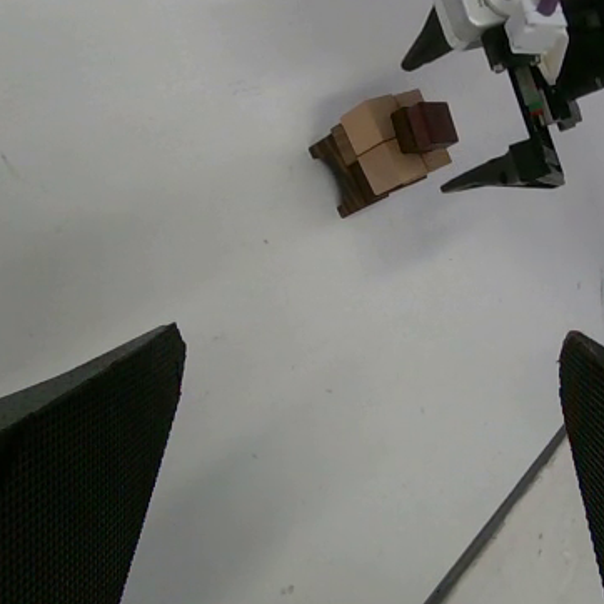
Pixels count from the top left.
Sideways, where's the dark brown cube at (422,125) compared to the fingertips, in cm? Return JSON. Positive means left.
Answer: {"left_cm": -2.2}
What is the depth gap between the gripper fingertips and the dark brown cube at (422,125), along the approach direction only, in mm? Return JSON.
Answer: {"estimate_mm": 267}
